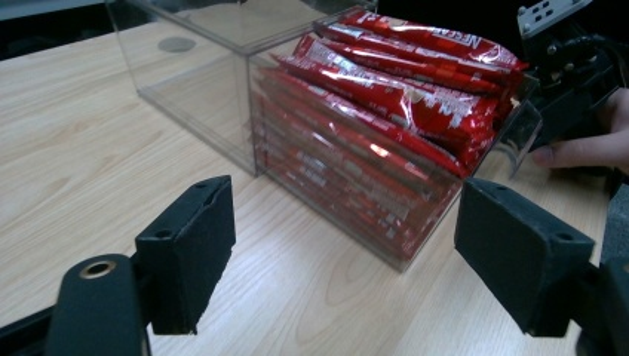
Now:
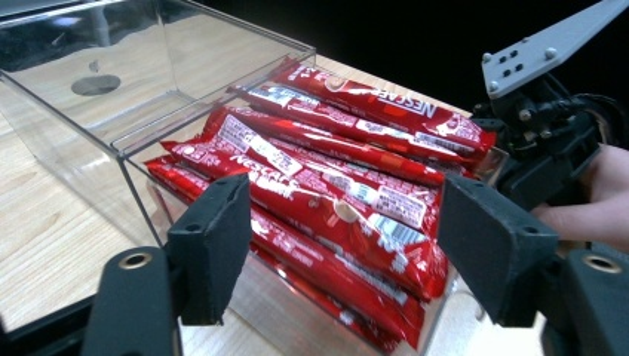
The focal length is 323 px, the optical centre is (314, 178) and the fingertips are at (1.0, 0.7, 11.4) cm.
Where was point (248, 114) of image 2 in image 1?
[328, 43]
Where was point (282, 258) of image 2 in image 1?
[364, 128]
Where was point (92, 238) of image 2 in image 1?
[188, 149]
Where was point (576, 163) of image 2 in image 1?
[595, 98]
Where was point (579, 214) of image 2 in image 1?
[597, 142]
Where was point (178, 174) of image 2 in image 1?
[283, 73]
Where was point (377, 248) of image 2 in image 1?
[437, 115]
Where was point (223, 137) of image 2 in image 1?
[311, 56]
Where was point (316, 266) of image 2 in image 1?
[390, 131]
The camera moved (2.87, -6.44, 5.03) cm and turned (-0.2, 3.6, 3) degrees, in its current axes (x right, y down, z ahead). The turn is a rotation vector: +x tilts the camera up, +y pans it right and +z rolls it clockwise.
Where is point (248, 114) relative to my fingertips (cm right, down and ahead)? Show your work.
Same point in image 1: (328, 43)
Lens distortion: small
With the camera's turn undone = (328, 43) rotated by (0.2, -3.6, -3) degrees = (301, 42)
Shift in y = 42 − 114 = -72 px
Pixels from centre = 42 − 178 = -136 px
Depth = (focal length × move down − pixels from centre × move ahead) ÷ shift = (323 × (-6.44) − (-136) × 5.03) ÷ (-72) = (-2080.12 − (-684.08)) ÷ (-72) = -1396.04 ÷ (-72) = 19.4 cm
Right of the camera = (x − centre x) × depth ÷ focal length = (248 − 314) × 19.4 ÷ 323 = -4.0 cm
Down from the camera = (y − centre y) × depth ÷ focal length = (114 − 178) × 19.4 ÷ 323 = -3.8 cm
From the fingertips = (right, down, depth) − fingertips = (-4.0, -3.8, 19.4) − (1.0, 0.7, 11.4) = (-5.0, -4.5, 8.0) cm
Is that point where the fingertips would close? no
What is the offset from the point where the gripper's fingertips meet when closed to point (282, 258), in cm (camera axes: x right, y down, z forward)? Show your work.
Same point in image 1: (364, 128)
Lens distortion: small
With the camera's turn undone = (364, 128) rotated by (0.2, -3.6, -3) degrees = (341, 125)
Shift in y = 125 − 258 = -133 px
Pixels from centre = 125 − 178 = -53 px
Depth = (focal length × move down − pixels from centre × move ahead) ÷ shift = (323 × (-6.44) − (-53) × 5.03) ÷ (-133) = (-2080.12 − (-266.59)) ÷ (-133) = -1813.53 ÷ (-133) = 13.6 cm
Right of the camera = (x − centre x) × depth ÷ focal length = (282 − 314) × 13.6 ÷ 323 = -1.3 cm
Down from the camera = (y − centre y) × depth ÷ focal length = (258 − 178) × 13.6 ÷ 323 = 3.4 cm
From the fingertips = (right, down, depth) − fingertips = (-1.3, 3.4, 13.6) − (1.0, 0.7, 11.4) = (-2.3, 2.7, 2.2) cm
Is that point where the fingertips would close? no
